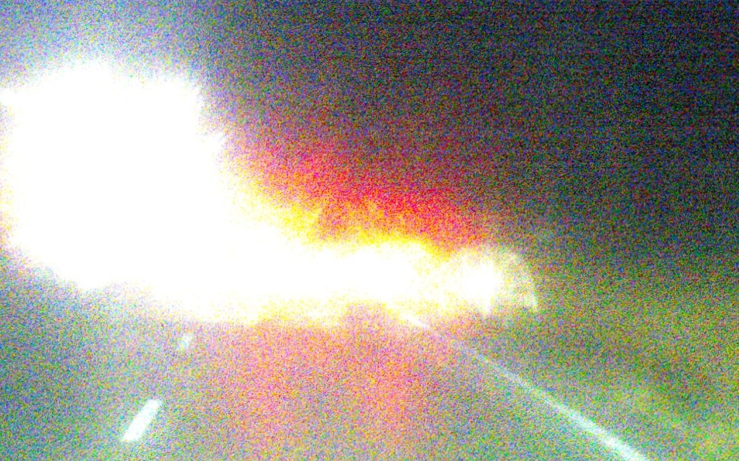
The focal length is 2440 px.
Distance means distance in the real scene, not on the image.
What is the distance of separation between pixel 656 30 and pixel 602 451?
3402 centimetres

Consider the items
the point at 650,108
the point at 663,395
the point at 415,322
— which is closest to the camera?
the point at 663,395

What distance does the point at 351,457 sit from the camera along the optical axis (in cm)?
1681

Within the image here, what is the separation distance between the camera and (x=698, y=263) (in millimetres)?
35431

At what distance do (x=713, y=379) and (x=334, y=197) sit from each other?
30.3 feet

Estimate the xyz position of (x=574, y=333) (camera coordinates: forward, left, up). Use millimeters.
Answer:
(30648, -2570, -1278)

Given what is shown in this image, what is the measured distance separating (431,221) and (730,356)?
21.3 feet

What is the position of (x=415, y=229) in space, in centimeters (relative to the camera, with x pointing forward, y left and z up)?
(3026, -57, 2)

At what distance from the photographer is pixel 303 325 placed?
30122 mm

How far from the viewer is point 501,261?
122ft

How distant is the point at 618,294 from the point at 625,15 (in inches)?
599

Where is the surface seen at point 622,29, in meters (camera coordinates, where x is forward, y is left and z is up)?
(49.99, -5.15, 4.07)

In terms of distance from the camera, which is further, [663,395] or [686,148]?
[686,148]

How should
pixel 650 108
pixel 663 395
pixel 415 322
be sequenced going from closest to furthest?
pixel 663 395 < pixel 415 322 < pixel 650 108

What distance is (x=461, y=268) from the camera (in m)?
30.3

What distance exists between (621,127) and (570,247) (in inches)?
563

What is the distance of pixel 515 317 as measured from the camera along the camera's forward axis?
37176mm

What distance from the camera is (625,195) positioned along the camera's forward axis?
4996 centimetres

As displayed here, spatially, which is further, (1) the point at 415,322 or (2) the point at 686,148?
(2) the point at 686,148

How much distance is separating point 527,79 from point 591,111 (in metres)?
1.67

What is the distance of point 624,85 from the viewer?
49859 mm

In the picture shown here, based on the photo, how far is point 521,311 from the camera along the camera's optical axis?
122ft
